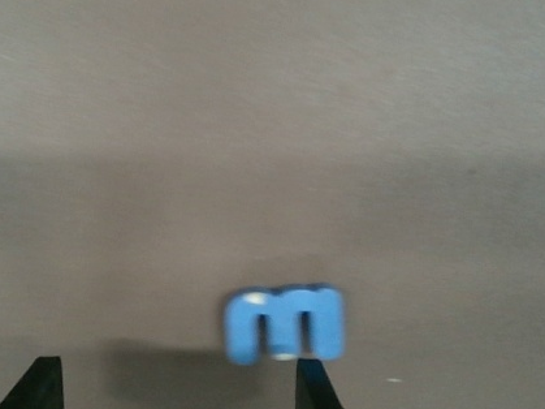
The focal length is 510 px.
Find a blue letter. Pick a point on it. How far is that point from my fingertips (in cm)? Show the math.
Where the fingertips would meet: at (178, 395), depth: about 16.4 cm
Blue letter: at (285, 324), depth: about 16.0 cm
Forward = object depth - fingertip depth = 16.0 - 16.4 = -0.4 cm
Right of the fingertips: about 3.4 cm
Down from the fingertips: about -2.4 cm
Distance = sqrt(forward^2 + right^2 + down^2) = sqrt((-0.4)^2 + 3.4^2 + (-2.4)^2) = 4.2 cm
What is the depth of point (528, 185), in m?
0.162
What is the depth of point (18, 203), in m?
0.163
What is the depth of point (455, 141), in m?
0.160
